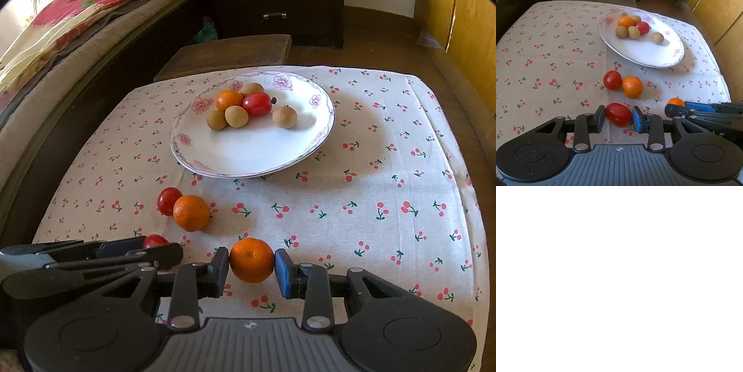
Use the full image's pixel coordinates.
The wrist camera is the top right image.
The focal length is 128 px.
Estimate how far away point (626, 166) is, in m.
0.047
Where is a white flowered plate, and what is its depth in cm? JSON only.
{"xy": [647, 53], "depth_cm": 25.0}
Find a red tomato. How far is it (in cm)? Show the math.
Position in the image: (618, 114)
Opposite edges: (606, 108), (630, 121)
Span in the image = sqrt((630 - 606)**2 + (121 - 108)**2) = 27 px
Physical span ~ 3.3 cm
Depth = focal length * physical span / span in the image = 128 * 3.3 / 27 = 15.6 cm
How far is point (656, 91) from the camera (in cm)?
21.3
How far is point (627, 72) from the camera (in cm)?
22.1
